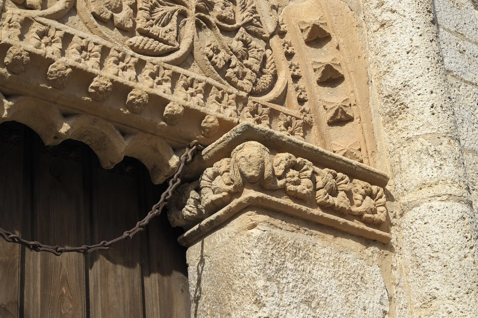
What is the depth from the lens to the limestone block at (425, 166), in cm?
406.0
